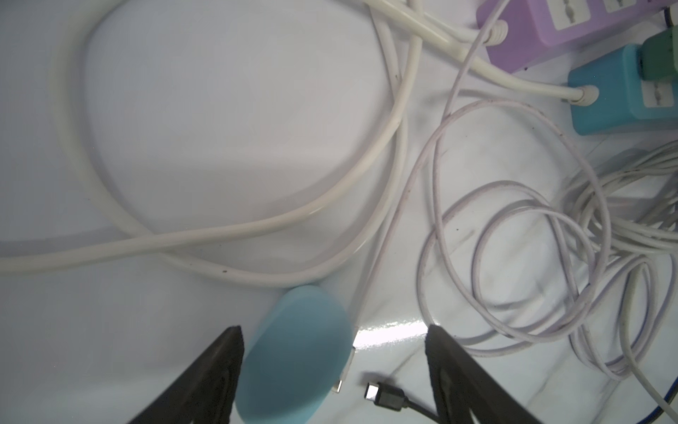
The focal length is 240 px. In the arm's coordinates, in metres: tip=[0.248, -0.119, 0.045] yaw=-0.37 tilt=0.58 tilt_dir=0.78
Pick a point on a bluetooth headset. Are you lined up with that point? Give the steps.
Bluetooth headset: at (293, 352)
Going straight down, the gripper lands at: (332, 334)
Error right in the image ≈ -0.017 m
Error up in the image ≈ -0.004 m
Image right, in the arm's axes = (cos(yaw), sin(yaw)) = (cos(-0.37), sin(-0.37)) = (0.932, -0.362)
Image up, in the arm's axes = (-sin(yaw), cos(yaw)) = (0.362, 0.932)
Move = error right · image right + error up · image up = -0.017 · (0.932, -0.362) + (-0.004) · (0.362, 0.932) = (-0.017, 0.002) m
Target = tip + move = (0.248, -0.119) + (-0.017, 0.002) = (0.231, -0.117) m
Distance to move = √((-0.017)² + 0.002²) = 0.017 m
Lined up (within 0.02 m)? 0.017 < 0.02, so yes
